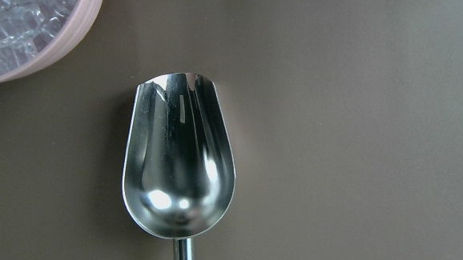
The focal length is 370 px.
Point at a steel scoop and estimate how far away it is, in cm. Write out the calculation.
Position in the image: (179, 174)
Opposite edges: (122, 189), (231, 199)
Apparent span = √((231 - 122)² + (199 - 189)²) = 109 px
True span ≈ 9.5 cm
Depth = focal length · true span / apparent span = 370 · 9.5 / 109 = 32.2 cm
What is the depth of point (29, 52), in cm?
28.3
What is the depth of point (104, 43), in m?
0.357
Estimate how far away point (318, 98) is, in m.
0.356
